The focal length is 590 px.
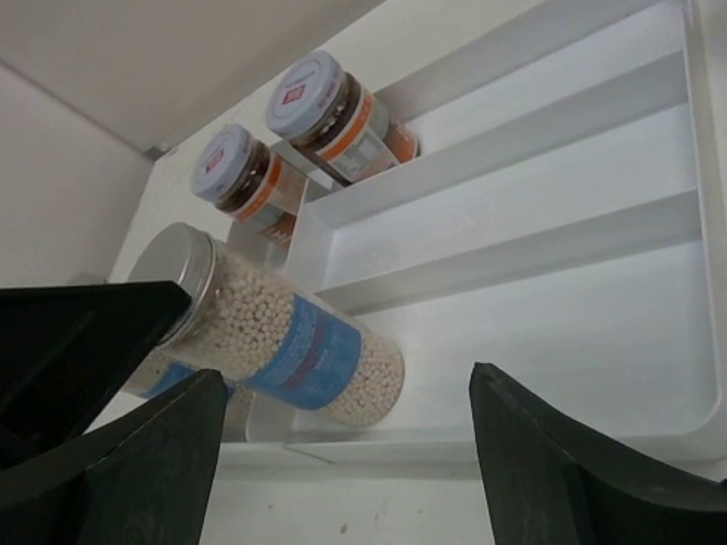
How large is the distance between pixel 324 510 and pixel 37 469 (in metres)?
0.281

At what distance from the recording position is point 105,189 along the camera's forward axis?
0.897m

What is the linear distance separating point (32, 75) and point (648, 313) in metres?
0.864

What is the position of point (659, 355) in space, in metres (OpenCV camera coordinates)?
(0.126, 0.035, 0.246)

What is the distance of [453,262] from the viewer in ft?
1.056

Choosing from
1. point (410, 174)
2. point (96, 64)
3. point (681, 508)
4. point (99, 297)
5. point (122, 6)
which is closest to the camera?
point (681, 508)

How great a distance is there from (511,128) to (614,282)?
0.366 ft

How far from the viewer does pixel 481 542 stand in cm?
26.3

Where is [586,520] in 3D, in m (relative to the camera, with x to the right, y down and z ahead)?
(0.027, 0.030, 0.070)

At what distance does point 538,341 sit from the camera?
0.290 meters

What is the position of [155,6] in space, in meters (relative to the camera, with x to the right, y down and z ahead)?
(-0.238, -0.304, 0.683)

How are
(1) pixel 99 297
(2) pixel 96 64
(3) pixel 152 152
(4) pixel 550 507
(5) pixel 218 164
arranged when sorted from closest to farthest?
(4) pixel 550 507
(1) pixel 99 297
(5) pixel 218 164
(2) pixel 96 64
(3) pixel 152 152

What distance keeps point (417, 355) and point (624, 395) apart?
0.404 feet

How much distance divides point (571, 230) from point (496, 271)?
53 mm

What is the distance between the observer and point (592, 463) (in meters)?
0.081

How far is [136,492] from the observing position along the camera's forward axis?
92 mm

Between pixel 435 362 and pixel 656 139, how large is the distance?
0.163m

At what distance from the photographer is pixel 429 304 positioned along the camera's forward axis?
13.88 inches

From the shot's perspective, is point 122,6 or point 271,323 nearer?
point 271,323

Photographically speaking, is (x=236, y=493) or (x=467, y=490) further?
(x=236, y=493)

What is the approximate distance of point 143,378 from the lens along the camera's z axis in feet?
1.155

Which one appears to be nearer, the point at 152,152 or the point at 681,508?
the point at 681,508

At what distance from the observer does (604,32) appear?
1.171 feet
